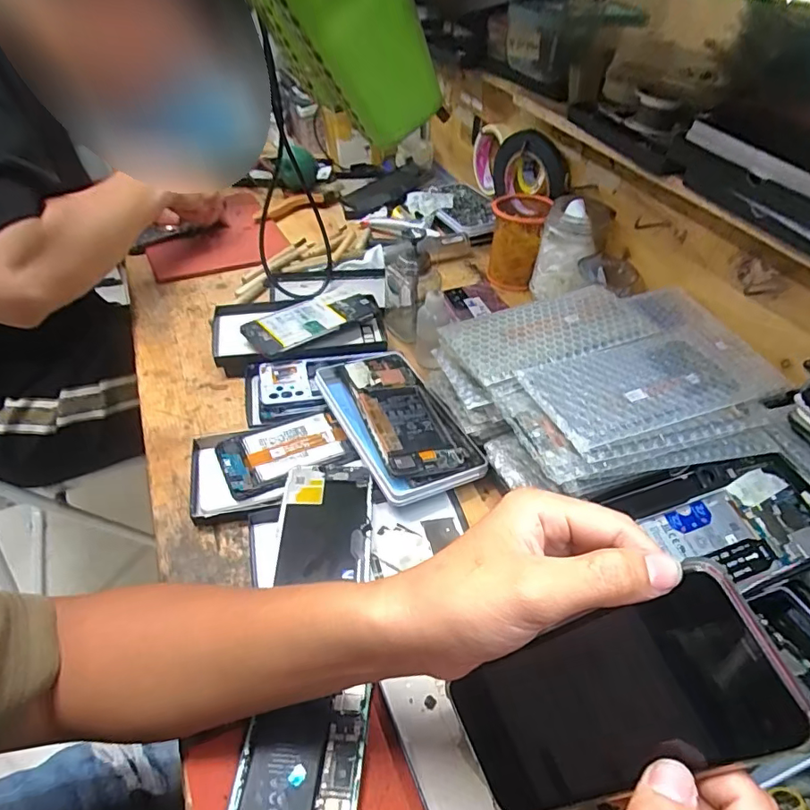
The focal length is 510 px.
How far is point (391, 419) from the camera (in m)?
0.47
